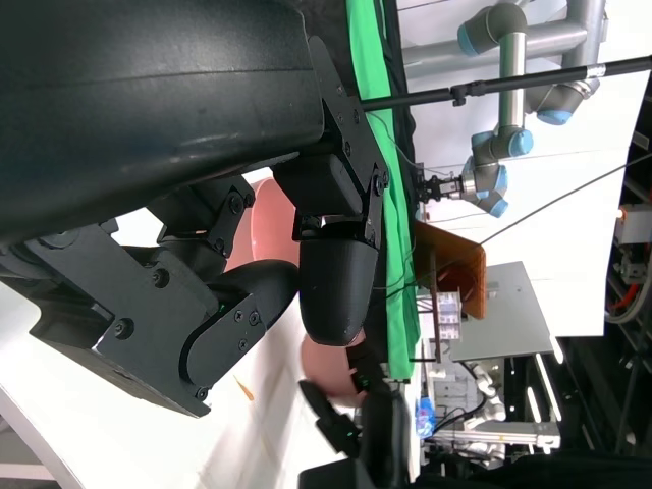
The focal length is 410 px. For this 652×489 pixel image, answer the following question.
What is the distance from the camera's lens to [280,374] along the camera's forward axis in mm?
491

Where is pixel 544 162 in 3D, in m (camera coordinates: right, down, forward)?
(1.111, -0.429, 2.095)

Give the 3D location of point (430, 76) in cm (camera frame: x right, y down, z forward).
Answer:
(42.8, -72.7, 174.1)

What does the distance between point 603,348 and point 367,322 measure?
182.58 inches

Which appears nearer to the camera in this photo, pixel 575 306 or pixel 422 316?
pixel 422 316

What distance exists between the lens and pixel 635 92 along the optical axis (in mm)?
1805

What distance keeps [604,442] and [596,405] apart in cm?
37.6

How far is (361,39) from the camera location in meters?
0.784

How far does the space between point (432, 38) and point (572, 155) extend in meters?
0.926

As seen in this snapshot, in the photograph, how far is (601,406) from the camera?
445.5 centimetres

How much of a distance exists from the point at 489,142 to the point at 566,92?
0.566 meters

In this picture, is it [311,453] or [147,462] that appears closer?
[147,462]

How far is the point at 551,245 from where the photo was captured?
91.47 inches

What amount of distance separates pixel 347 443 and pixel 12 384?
297 mm

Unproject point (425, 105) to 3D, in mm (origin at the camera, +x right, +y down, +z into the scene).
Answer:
(461, -686, 1984)

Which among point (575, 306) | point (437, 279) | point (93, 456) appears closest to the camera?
point (93, 456)

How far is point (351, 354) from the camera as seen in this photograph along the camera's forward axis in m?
0.402

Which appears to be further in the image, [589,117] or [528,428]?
[528,428]

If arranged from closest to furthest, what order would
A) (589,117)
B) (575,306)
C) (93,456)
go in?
1. (93,456)
2. (589,117)
3. (575,306)

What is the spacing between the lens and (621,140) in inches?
77.07

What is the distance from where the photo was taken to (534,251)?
2.367 meters

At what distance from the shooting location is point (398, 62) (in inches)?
50.32

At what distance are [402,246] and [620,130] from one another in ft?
5.159
